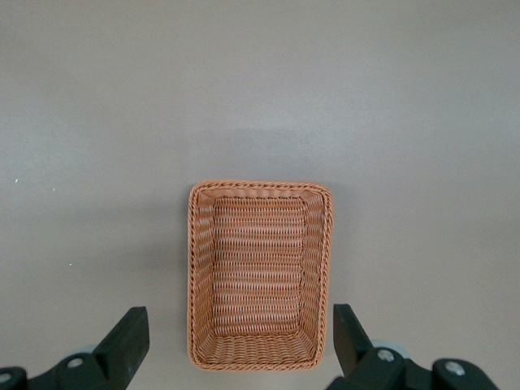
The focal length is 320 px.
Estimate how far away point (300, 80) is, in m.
0.57
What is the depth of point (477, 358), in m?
0.64
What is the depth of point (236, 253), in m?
0.59
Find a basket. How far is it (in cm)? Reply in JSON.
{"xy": [258, 235], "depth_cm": 59.1}
